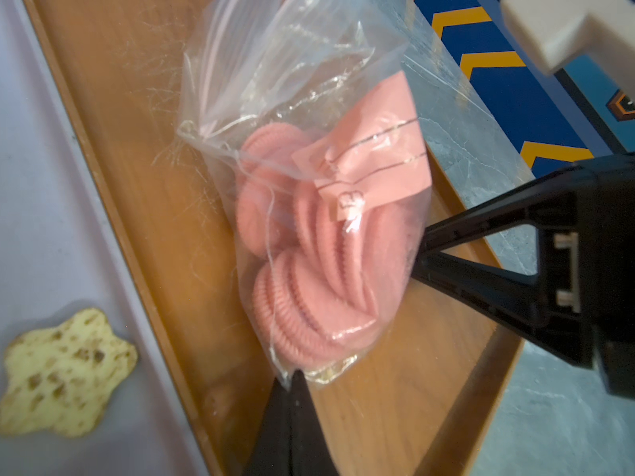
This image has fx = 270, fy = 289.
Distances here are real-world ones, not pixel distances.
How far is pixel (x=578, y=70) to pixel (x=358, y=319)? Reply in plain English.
About 50.5 cm, straight-line.

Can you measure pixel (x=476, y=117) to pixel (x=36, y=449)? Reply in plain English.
It's about 45.3 cm.

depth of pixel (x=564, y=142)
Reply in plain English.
42.0 cm or so.

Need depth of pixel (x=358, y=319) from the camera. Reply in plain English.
About 8.7 cm.

